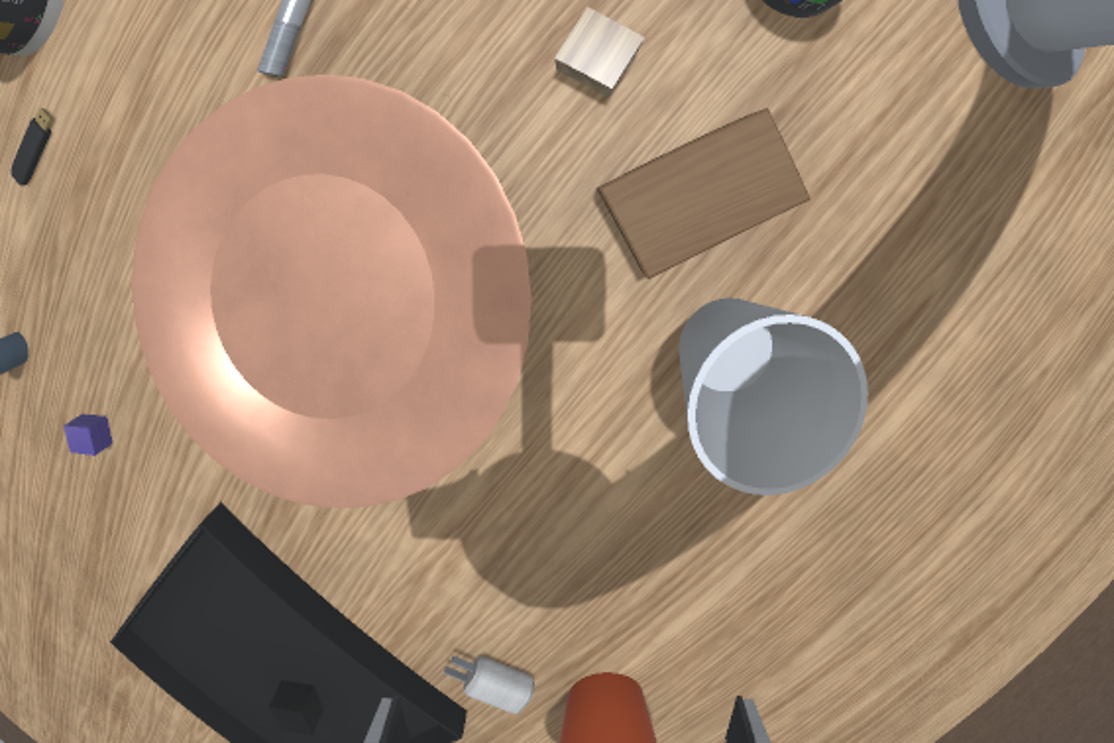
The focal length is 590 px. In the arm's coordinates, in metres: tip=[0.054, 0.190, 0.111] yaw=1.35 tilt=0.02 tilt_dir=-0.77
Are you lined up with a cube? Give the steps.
Cube: at (598, 52)
Spot straight below the gripper: (572, 399)
Error right in the image ≈ 0.010 m
Error up in the image ≈ 0.170 m
Image right, in the arm's axes = (cos(yaw), sin(yaw)) = (cos(1.35), sin(1.35)) = (0.219, 0.976)
Image up, in the arm's axes = (-sin(yaw), cos(yaw)) = (-0.976, 0.219)
Move = error right · image right + error up · image up = 0.010 · (0.219, 0.976) + 0.170 · (-0.976, 0.219) = (-0.164, 0.047) m
Target = tip + move = (0.054, 0.190) + (-0.164, 0.047) = (-0.110, 0.237) m
Length of the move = √((-0.164)² + 0.047²) = 0.171 m
Lined up (within 0.02 m)? 0.171 ≥ 0.02, so no
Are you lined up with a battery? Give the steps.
Battery: at (285, 28)
Spot straight below the gripper: (572, 399)
Error right in the image ≈ -0.141 m
Error up in the image ≈ 0.200 m
Image right, in the arm's axes = (cos(yaw), sin(yaw)) = (cos(1.35), sin(1.35)) = (0.219, 0.976)
Image up, in the arm's axes = (-sin(yaw), cos(yaw)) = (-0.976, 0.219)
Move = error right · image right + error up · image up = -0.141 · (0.219, 0.976) + 0.200 · (-0.976, 0.219) = (-0.226, -0.094) m
Target = tip + move = (0.054, 0.190) + (-0.226, -0.094) = (-0.172, 0.096) m
Length of the move = √((-0.226)² + (-0.094)²) = 0.245 m
Lined up (within 0.02 m)? 0.245 ≥ 0.02, so no
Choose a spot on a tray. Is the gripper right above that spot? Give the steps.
Tray: at (260, 647)
Spot straight below the gripper: (572, 399)
Error right in the image ≈ -0.236 m
Error up in the image ≈ -0.199 m
Image right, in the arm's axes = (cos(yaw), sin(yaw)) = (cos(1.35), sin(1.35)) = (0.219, 0.976)
Image up, in the arm's axes = (-sin(yaw), cos(yaw)) = (-0.976, 0.219)
Move = error right · image right + error up · image up = -0.236 · (0.219, 0.976) + (-0.199) · (-0.976, 0.219) = (0.143, -0.274) m
Target = tip + move = (0.054, 0.190) + (0.143, -0.274) = (0.197, -0.084) m
Length of the move = √(0.143² + (-0.274)²) = 0.309 m
Lined up (within 0.02 m)? 0.309 ≥ 0.02, so no
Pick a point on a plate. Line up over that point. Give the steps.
Plate: at (331, 291)
Spot straight below the gripper: (572, 399)
Error right in the image ≈ -0.125 m
Error up in the image ≈ 0.061 m
Image right, in the arm's axes = (cos(yaw), sin(yaw)) = (cos(1.35), sin(1.35)) = (0.219, 0.976)
Image up, in the arm's axes = (-sin(yaw), cos(yaw)) = (-0.976, 0.219)
Move = error right · image right + error up · image up = -0.125 · (0.219, 0.976) + 0.061 · (-0.976, 0.219) = (-0.087, -0.109) m
Target = tip + move = (0.054, 0.190) + (-0.087, -0.109) = (-0.033, 0.081) m
Length of the move = √((-0.087)² + (-0.109)²) = 0.139 m
Lined up already (within 0.02 m)? 0.139 ≥ 0.02, so no
